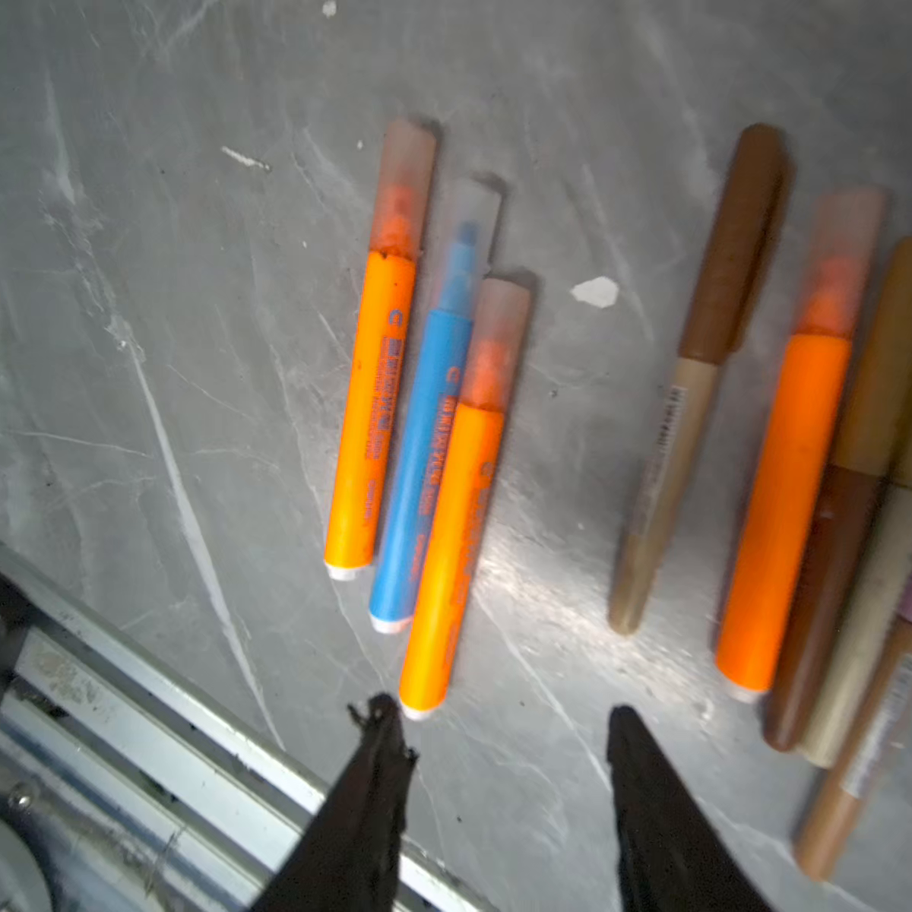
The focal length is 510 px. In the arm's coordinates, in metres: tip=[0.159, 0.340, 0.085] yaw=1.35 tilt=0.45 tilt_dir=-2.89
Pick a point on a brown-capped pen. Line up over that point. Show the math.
Brown-capped pen: at (760, 175)
Spot straight below the gripper: (541, 595)
Offset right in the picture ~ 0.056 m
Offset up in the picture ~ 0.113 m
Picture right, in the arm's axes = (cos(yaw), sin(yaw)) = (cos(1.35), sin(1.35)) = (0.219, 0.976)
Picture up, in the arm's axes = (-sin(yaw), cos(yaw)) = (-0.976, 0.219)
Move = offset right * picture right + offset up * picture up = 0.056 * (0.219, 0.976) + 0.113 * (-0.976, 0.219) = (-0.098, 0.079) m
New position = tip + move = (0.159, 0.340) + (-0.098, 0.079) = (0.061, 0.419) m
Length of the move = sqrt((-0.098)**2 + 0.079**2) = 0.126 m
Lined up before moving (within 0.02 m)? 0.126 >= 0.02, so no
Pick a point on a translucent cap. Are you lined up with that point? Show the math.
Translucent cap: at (410, 144)
Spot straight below the gripper: (541, 595)
Offset right in the picture ~ -0.040 m
Offset up in the picture ~ 0.129 m
Picture right, in the arm's axes = (cos(yaw), sin(yaw)) = (cos(1.35), sin(1.35)) = (0.219, 0.976)
Picture up, in the arm's axes = (-sin(yaw), cos(yaw)) = (-0.976, 0.219)
Move = offset right * picture right + offset up * picture up = -0.040 * (0.219, 0.976) + 0.129 * (-0.976, 0.219) = (-0.135, -0.011) m
New position = tip + move = (0.159, 0.340) + (-0.135, -0.011) = (0.024, 0.329) m
Length of the move = sqrt((-0.135)**2 + (-0.011)**2) = 0.135 m
Lined up (within 0.02 m)? 0.135 >= 0.02, so no
